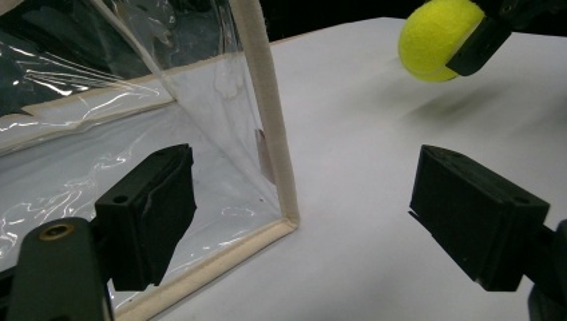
lens-to-white table @ [375, 134] distance: 26 centimetres
camera-to-pixel [535, 244] distance: 7 centimetres
pixel [233, 249] camera range: 17 centimetres
pixel [246, 66] range from camera: 13 centimetres
camera-to-pixel [246, 198] distance: 20 centimetres
closest between pixel [103, 145] and pixel [471, 249]: pixel [471, 249]
pixel [165, 254] z distance from camera: 8 centimetres
